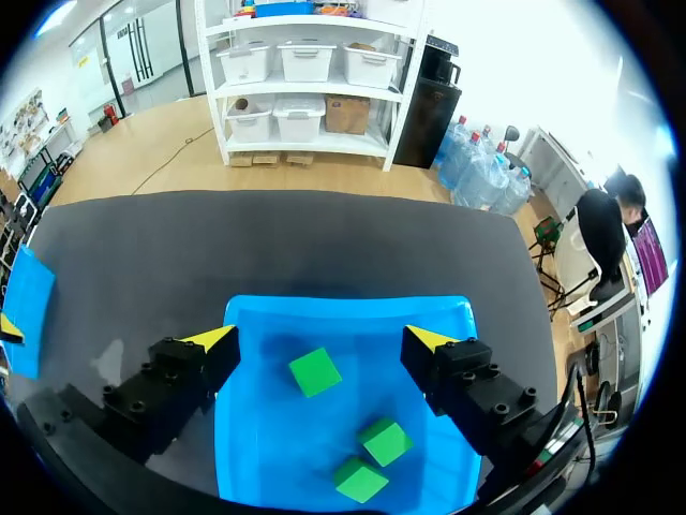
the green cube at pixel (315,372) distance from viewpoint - 14.3 cm
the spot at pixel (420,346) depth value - 8.7 cm
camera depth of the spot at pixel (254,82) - 95.9 cm
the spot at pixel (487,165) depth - 101.2 cm
